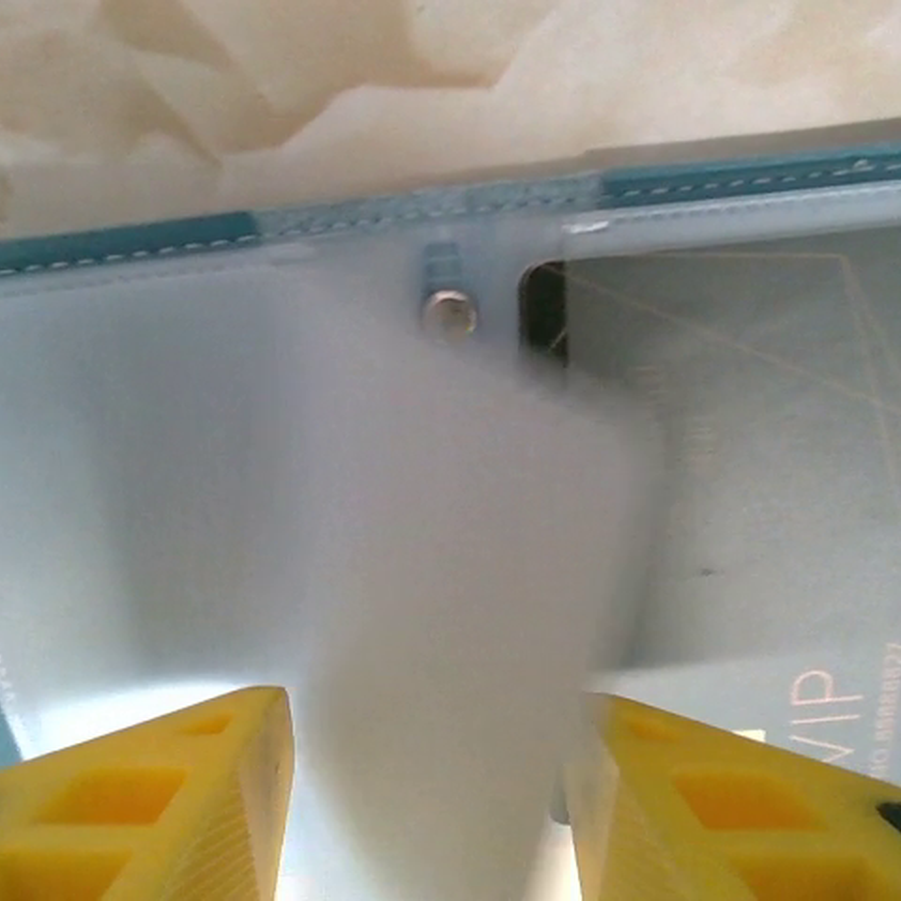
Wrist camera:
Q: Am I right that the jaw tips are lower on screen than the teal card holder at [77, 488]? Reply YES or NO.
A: YES.
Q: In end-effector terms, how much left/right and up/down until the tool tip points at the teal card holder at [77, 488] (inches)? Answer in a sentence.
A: Aiming the tool tip at the teal card holder without moving forward requires 2.0 inches to the left and 0.8 inches up.
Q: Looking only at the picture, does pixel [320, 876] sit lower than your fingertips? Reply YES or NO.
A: YES.
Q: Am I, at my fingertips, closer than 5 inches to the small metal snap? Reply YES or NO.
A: YES
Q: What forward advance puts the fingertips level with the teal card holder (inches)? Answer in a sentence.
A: Along the tool axis, the teal card holder sits beyond the tool tip by 0.9 inches.
